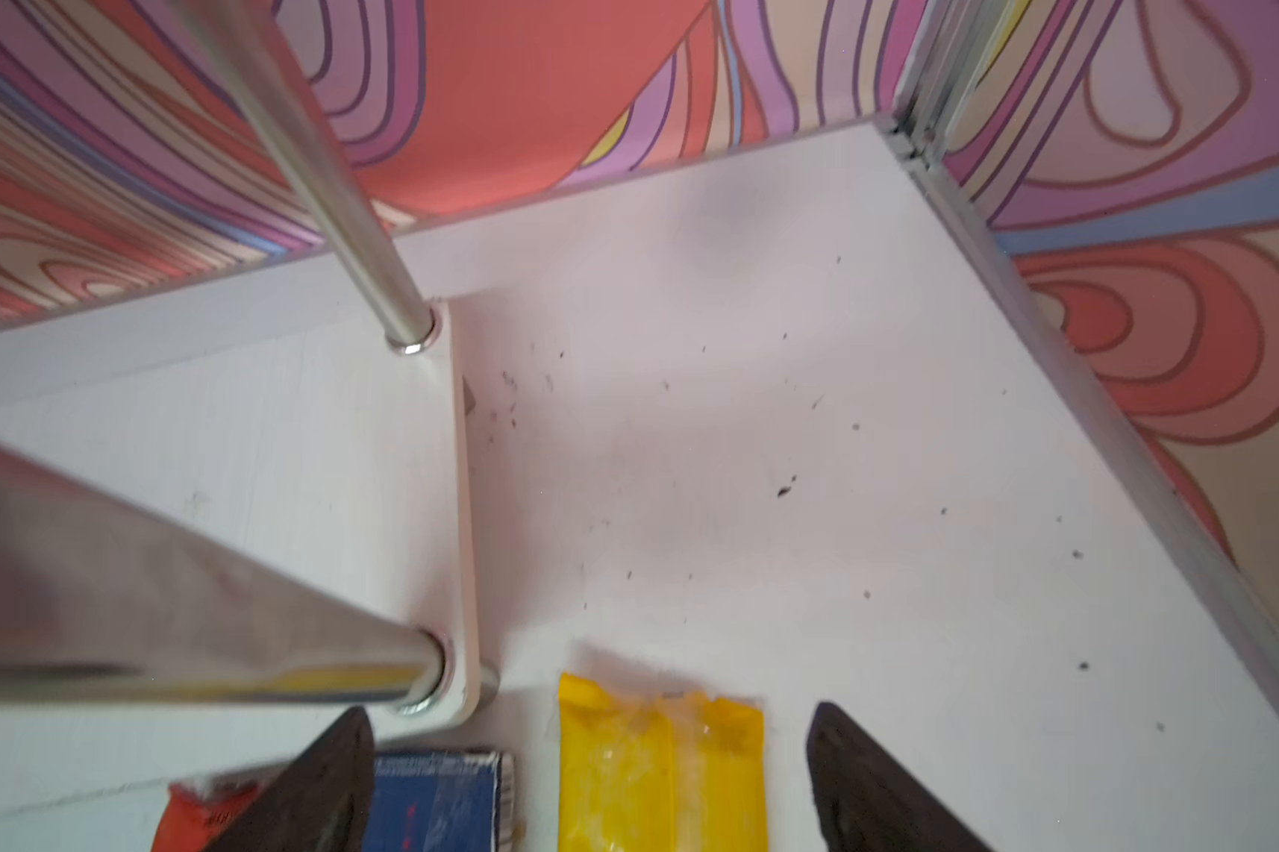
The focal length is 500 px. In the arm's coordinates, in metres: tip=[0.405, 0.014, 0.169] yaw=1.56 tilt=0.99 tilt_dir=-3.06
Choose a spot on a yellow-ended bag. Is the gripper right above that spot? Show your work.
Yellow-ended bag: at (663, 769)
Spot straight below the gripper: (624, 743)
Offset right in the image ≈ 0.016 m
Offset up in the image ≈ -0.009 m
Image right, in the arm's axes = (cos(yaw), sin(yaw)) = (cos(1.56), sin(1.56)) = (0.011, 1.000)
Image up, in the arm's axes = (-sin(yaw), cos(yaw)) = (-1.000, 0.011)
Move = offset right × image right + offset up × image up = 0.016 × (0.011, 1.000) + (-0.009) × (-1.000, 0.011) = (0.009, 0.016) m
New position = tip + move = (0.405, 0.014) + (0.009, 0.016) = (0.414, 0.030) m
Length of the move = √(0.009² + 0.016²) = 0.018 m
Lined up (within 0.02 m)? 0.018 < 0.02, so yes
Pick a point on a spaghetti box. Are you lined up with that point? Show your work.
Spaghetti box: at (439, 822)
Spot straight below the gripper: (624, 743)
Offset right in the image ≈ -0.074 m
Offset up in the image ≈ -0.025 m
Image right, in the arm's axes = (cos(yaw), sin(yaw)) = (cos(1.56), sin(1.56)) = (0.011, 1.000)
Image up, in the arm's axes = (-sin(yaw), cos(yaw)) = (-1.000, 0.011)
Move = offset right × image right + offset up × image up = -0.074 × (0.011, 1.000) + (-0.025) × (-1.000, 0.011) = (0.024, -0.074) m
New position = tip + move = (0.405, 0.014) + (0.024, -0.074) = (0.429, -0.060) m
Length of the move = √(0.024² + (-0.074)²) = 0.078 m
Lined up (within 0.02 m)? 0.078 ≥ 0.02, so no
